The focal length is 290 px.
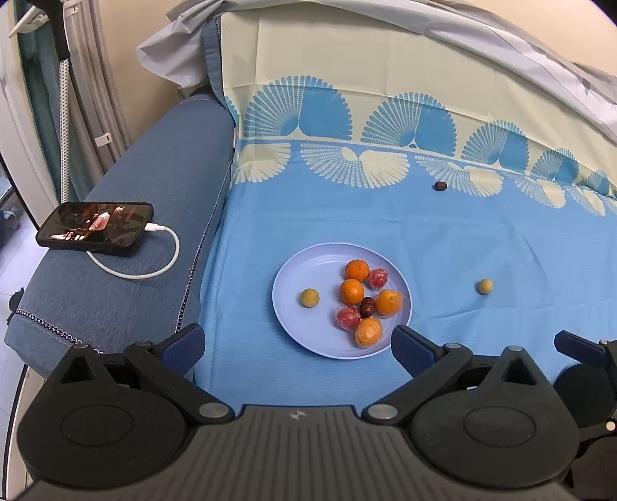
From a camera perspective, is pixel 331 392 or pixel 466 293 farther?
pixel 466 293

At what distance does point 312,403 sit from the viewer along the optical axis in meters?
0.309

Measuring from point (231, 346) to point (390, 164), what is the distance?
1.831 feet

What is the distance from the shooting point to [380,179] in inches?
24.59

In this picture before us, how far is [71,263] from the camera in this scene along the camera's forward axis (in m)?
0.239

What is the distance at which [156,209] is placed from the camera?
13.11 inches

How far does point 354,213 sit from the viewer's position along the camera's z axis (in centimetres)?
55.1

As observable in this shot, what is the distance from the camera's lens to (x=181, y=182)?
395 millimetres

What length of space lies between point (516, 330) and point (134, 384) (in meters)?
0.494

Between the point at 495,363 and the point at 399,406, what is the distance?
4.2 cm

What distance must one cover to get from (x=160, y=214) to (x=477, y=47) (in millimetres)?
807

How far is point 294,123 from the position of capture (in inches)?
25.15

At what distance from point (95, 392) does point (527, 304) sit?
0.566 meters

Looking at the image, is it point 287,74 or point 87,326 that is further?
point 287,74

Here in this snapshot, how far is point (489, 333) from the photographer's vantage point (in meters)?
0.354

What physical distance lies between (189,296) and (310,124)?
1.633 feet

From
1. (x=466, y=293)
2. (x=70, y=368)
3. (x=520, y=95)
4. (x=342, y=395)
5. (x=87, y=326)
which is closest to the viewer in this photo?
(x=70, y=368)

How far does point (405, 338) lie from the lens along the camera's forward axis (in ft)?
0.394

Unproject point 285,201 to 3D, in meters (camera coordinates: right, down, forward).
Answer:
(-0.029, -0.111, 0.572)

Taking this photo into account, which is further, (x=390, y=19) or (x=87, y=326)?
(x=390, y=19)

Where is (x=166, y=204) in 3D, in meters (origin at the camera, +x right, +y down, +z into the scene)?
(-0.180, -0.070, 0.351)

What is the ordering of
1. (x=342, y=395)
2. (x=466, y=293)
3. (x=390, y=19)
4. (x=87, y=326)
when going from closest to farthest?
(x=87, y=326), (x=342, y=395), (x=466, y=293), (x=390, y=19)

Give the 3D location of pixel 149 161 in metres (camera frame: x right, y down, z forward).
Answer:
(-0.244, -0.153, 0.397)
